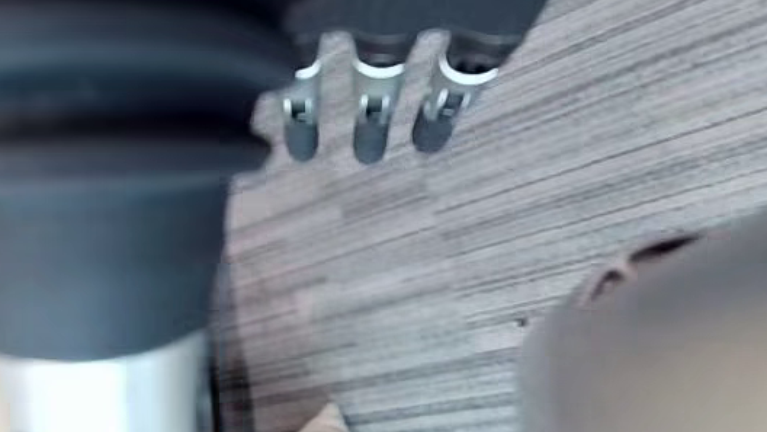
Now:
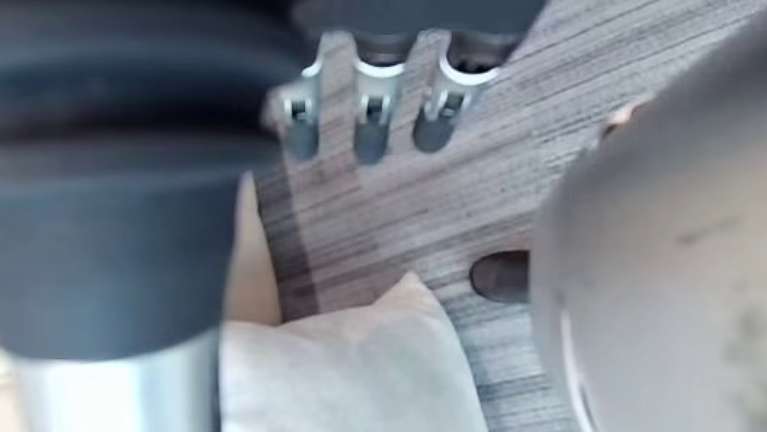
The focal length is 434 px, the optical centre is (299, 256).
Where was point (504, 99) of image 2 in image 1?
[429, 247]
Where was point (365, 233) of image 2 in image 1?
[298, 357]
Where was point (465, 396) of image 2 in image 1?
out of view
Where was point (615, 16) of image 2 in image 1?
[539, 173]
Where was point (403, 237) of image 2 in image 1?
[332, 367]
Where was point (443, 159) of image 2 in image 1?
[370, 297]
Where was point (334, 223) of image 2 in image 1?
[272, 342]
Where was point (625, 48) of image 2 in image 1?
[546, 209]
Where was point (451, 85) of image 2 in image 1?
on the gripper
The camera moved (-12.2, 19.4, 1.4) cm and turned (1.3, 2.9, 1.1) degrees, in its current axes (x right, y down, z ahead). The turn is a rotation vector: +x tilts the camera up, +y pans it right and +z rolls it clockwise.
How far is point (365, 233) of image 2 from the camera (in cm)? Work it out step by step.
Match in image 1: (298, 357)
Lens distortion: small
Without the rotation = (298, 357) rotated by (-1.3, -2.9, -1.1) degrees = (278, 368)
Disparity in y = 368 - 233 = 135 px
Pixels from centre = 368 - 256 = 112 px
Depth = (focal length * move down - pixels from centre * move ahead) / disparity = (434 * 19.4 - 112 * 1.4) / 135 = (8419.6 - 156.8) / 135 = 8262.8 / 135 = 61.2 cm
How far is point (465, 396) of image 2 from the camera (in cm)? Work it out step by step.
Match in image 1: out of view, so can't triangulate
Depth ~ 45.6 cm
